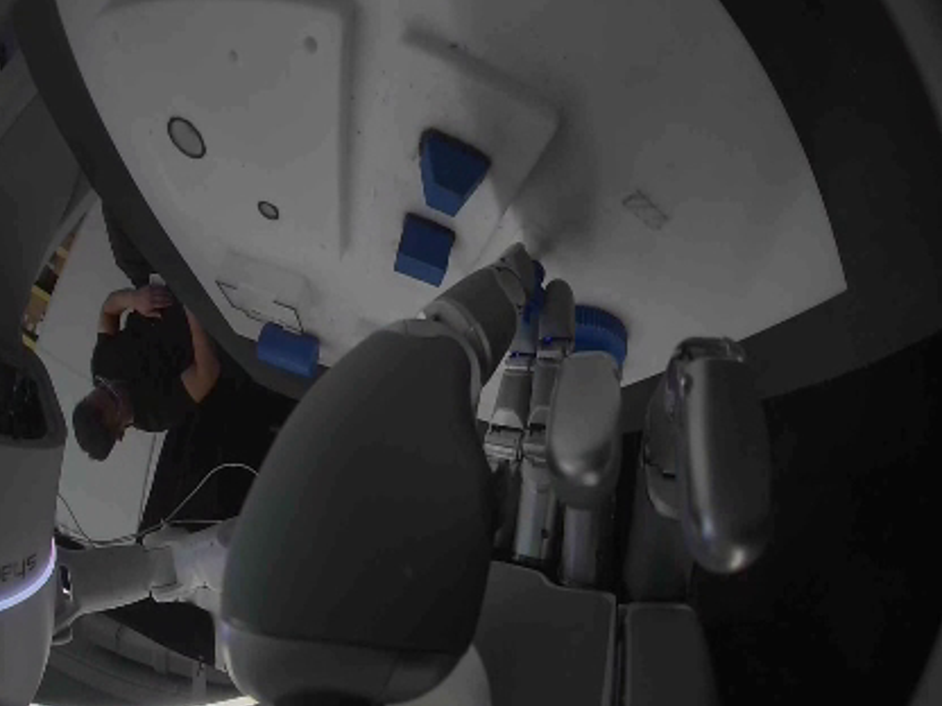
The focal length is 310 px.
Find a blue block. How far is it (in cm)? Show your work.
Pixel: (454, 168)
Edge pixels: (428, 205), (461, 140)
Size in pixels = √((461 − 428)² + (205 − 140)²) = 73 px
Physical size ≈ 2.2 cm
Depth = focal length × physical size / size in pixels = 310 × 2.2 / 73 = 9.3 cm
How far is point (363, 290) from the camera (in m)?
0.202
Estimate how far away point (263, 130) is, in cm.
9.4
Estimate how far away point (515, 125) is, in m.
0.082
